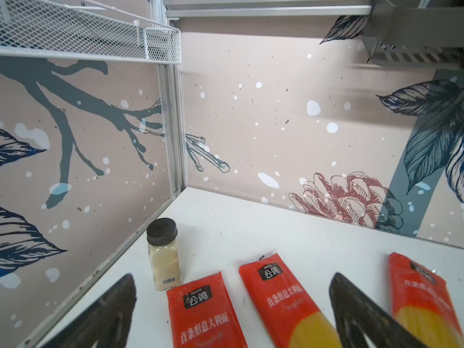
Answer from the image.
(1) If y increases upward from the bottom of the image, is the y of the packet at 204,322 minus the y of the spice jar negative or positive? Answer in JSON.
Solution: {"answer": "negative"}
(2) With y pointing up, when moving the mouse from the spice jar to the packet at 204,322, is the vertical offset positive or negative? Answer in JSON.
Solution: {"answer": "negative"}
(3) Would a person facing the camera need to reach to their right to get the spice jar? Answer in JSON.
Solution: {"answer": "yes"}
(4) If the image gets a direction arrow showing which way the gripper must move to reach the spice jar, does it point left or right? Answer in JSON.
Solution: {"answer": "left"}
